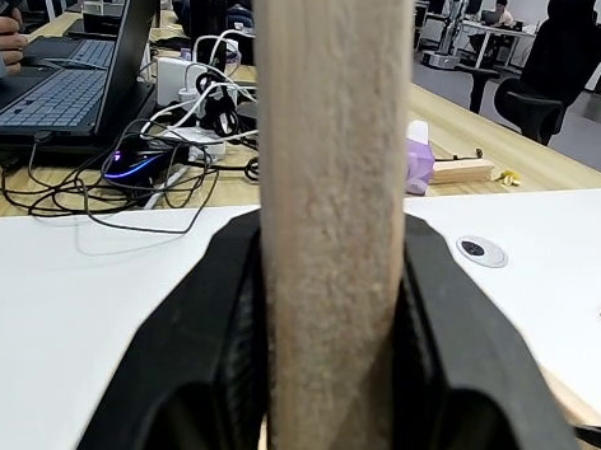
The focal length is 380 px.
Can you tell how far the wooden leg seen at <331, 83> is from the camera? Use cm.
5.8
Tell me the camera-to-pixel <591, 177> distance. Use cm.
71.2
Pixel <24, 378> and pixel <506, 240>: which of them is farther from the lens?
pixel <506, 240>
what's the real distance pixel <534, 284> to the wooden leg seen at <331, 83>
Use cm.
43.0
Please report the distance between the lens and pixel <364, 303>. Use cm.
6.3
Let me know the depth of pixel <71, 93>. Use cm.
60.7
